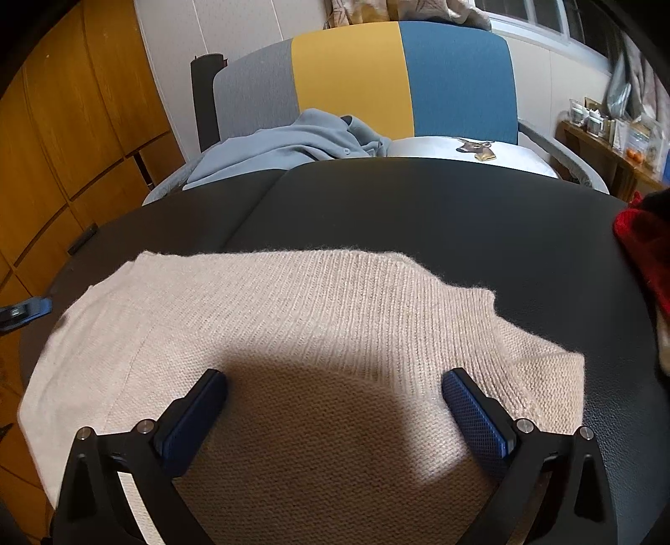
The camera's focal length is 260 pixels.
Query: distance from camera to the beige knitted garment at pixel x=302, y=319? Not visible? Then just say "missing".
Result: 0.135 m
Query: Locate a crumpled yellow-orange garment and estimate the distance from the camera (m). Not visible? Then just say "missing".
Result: missing
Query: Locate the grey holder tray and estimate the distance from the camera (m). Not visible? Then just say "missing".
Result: missing
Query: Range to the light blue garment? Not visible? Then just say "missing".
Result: 0.621 m
